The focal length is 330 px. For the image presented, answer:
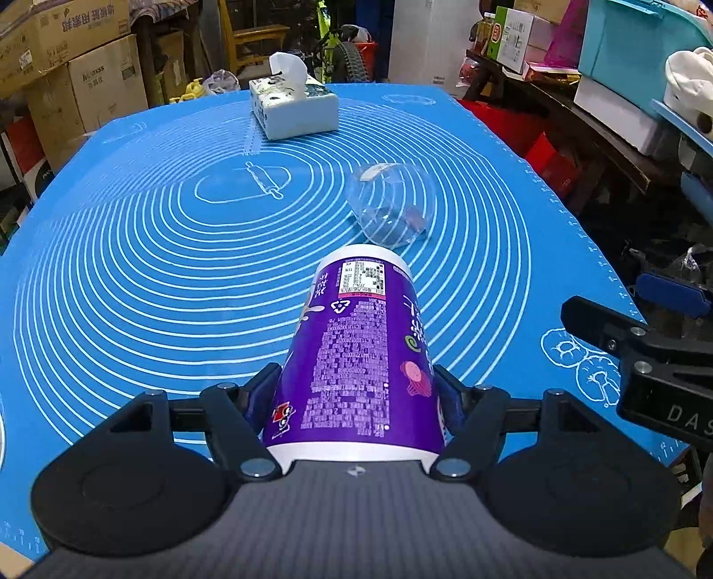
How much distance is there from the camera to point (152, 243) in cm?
24.1

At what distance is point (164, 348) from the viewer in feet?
0.594

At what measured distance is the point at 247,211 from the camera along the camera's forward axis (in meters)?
0.269

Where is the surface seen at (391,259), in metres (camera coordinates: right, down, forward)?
(0.017, -0.014, 0.161)

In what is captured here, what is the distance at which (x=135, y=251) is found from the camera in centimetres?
23.4

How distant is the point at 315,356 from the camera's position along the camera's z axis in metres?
0.113

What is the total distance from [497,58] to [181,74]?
1.435 m

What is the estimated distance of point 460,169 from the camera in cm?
33.3

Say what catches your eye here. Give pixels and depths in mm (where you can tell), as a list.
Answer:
- clear plastic dome lid [390, 209]
- blue mat [134, 267]: 223 mm
- tissue box [292, 107]: 331 mm
- purple paper cup [357, 356]: 110 mm

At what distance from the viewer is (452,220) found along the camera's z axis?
27.2 centimetres

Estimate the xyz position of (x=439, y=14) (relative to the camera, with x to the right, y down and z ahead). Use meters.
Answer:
(0.336, -1.123, 0.983)

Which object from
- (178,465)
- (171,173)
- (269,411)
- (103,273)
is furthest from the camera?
(171,173)

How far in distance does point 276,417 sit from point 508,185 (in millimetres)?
330

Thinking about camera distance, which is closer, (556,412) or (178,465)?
(178,465)

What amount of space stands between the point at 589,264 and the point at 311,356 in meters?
0.270

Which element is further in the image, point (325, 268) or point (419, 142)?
point (419, 142)

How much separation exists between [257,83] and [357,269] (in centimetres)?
36.8

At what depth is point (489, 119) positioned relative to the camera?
91.7 centimetres
